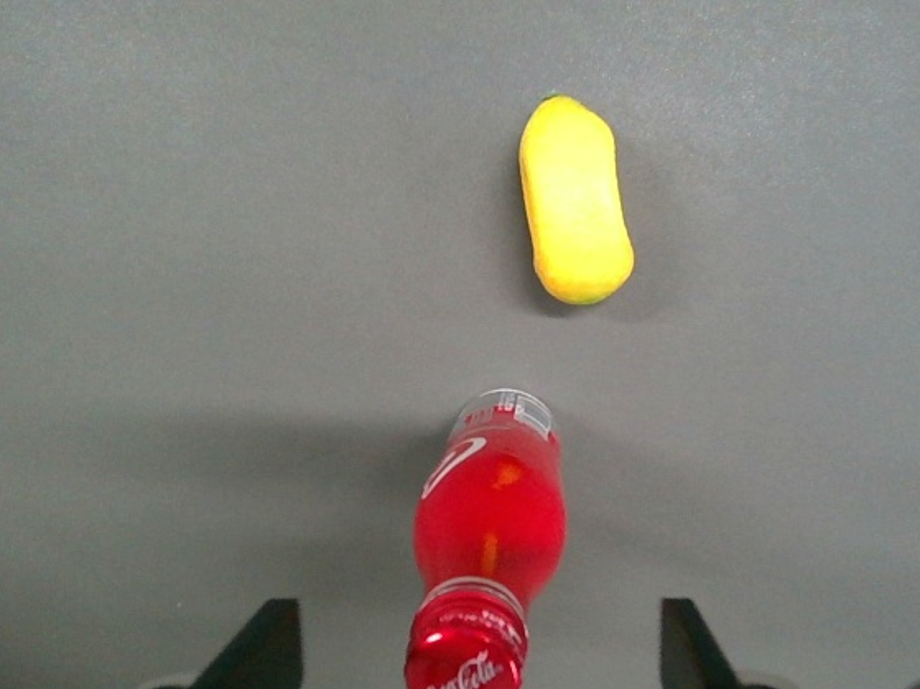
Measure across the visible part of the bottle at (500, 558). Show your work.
Actual size: about 4.2 cm
Edges: (415, 551), (558, 563)
Size in the image = sqrt((558 - 415)^2 + (563 - 551)^2) = 144 px
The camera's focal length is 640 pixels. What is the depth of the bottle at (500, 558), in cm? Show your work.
Distance from the camera = focal length * actual size / size in the image = 640 * 4.2 / 144 = 18.7 cm
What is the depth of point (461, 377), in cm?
31.0
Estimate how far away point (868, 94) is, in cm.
28.1
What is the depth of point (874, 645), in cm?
34.2
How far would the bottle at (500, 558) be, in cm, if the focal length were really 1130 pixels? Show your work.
Distance from the camera = focal length * actual size / size in the image = 1130 * 4.2 / 144 = 33.0 cm
